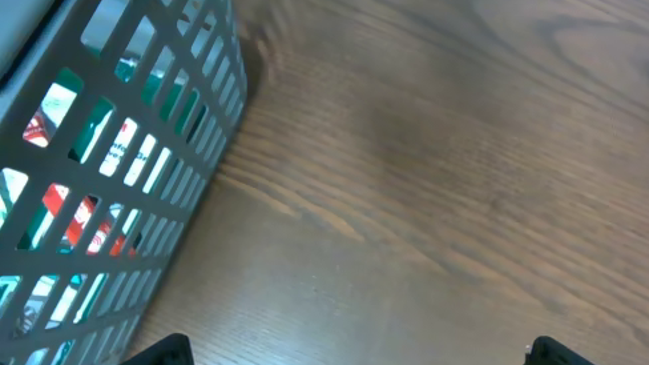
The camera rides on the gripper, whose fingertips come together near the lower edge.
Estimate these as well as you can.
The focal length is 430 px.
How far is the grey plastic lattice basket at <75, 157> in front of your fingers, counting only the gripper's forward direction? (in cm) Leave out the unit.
8.7
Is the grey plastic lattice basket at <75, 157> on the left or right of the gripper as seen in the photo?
left
